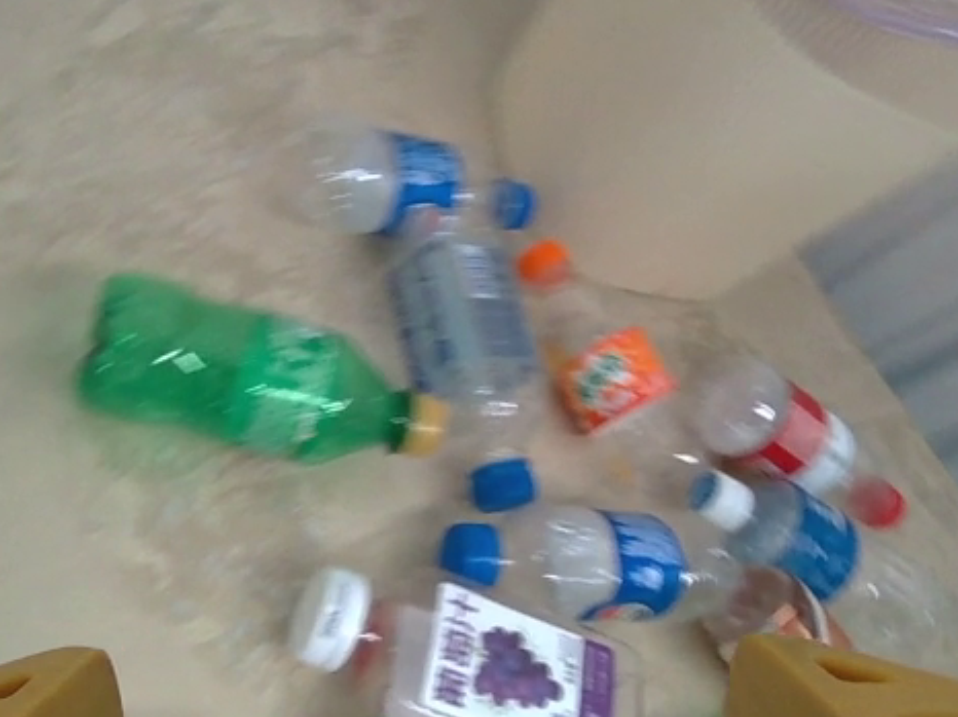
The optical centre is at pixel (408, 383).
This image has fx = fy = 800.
Q: from the fingertips to the green bottle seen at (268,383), what's the x, y, z offset in millimeters? axes are x right, y up, z backward.
A: -58, 34, -232
